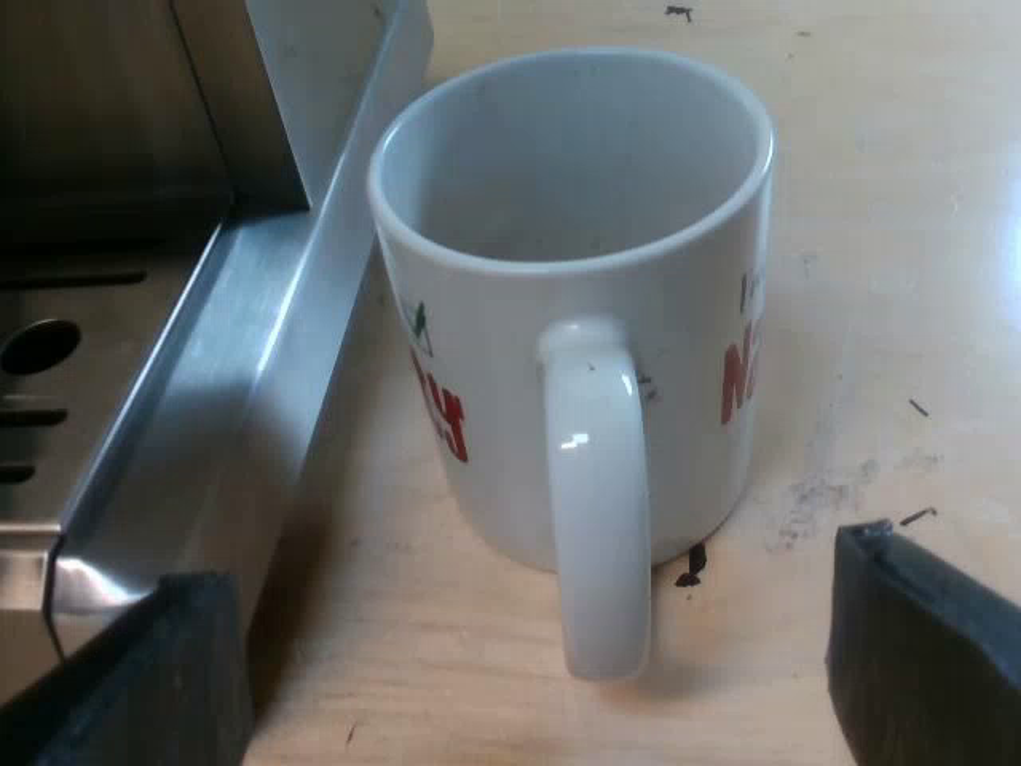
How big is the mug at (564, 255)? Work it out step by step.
Actual size ~ 12.1 cm
Endpoints: (545, 566), (578, 50)
Size in pixels = sqrt((578 - 545)**2 + (566 - 50)**2) = 517 px
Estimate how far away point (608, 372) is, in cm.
16.9
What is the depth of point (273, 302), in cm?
24.1
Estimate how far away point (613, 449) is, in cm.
16.4
